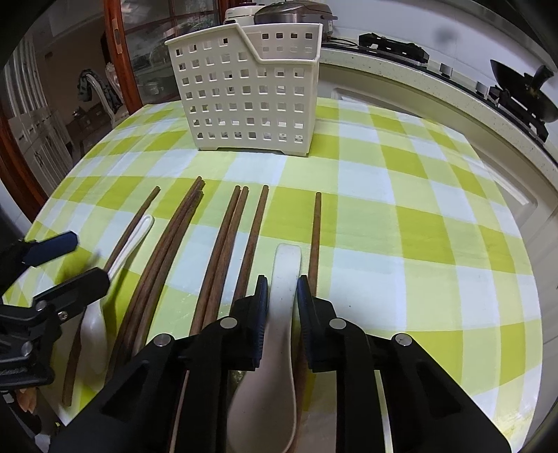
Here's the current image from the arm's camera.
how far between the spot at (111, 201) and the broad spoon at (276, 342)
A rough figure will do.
25 cm.
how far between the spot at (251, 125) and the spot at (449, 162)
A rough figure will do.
28 cm.
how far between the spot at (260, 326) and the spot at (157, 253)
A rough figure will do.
12 cm.
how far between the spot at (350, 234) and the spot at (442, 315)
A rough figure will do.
10 cm.
